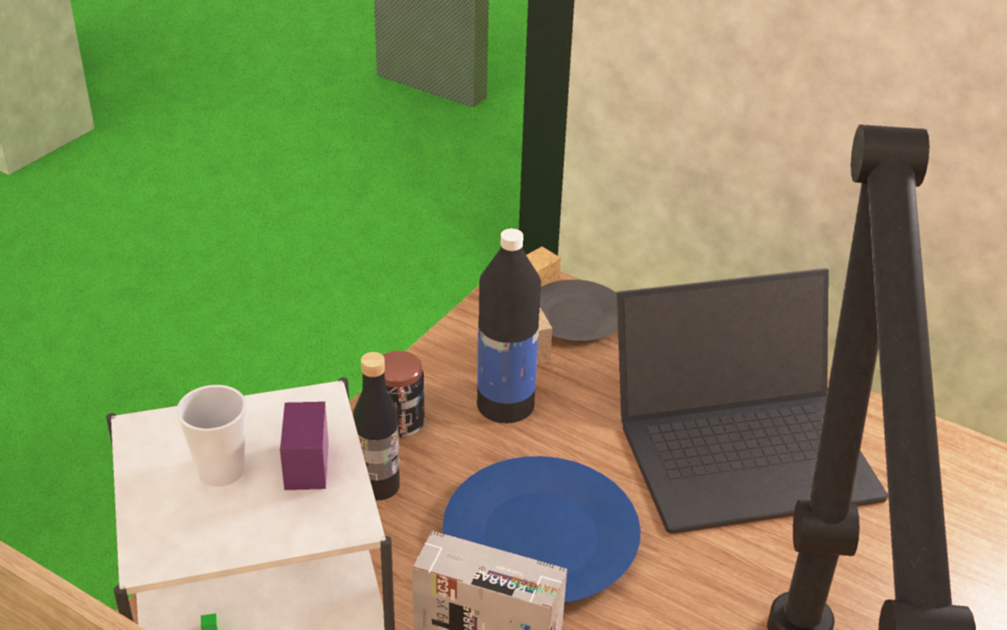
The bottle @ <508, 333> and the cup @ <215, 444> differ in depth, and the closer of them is the cup.
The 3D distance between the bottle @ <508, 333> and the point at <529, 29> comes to 1.5 metres.
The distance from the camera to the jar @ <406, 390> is 1.8 metres.
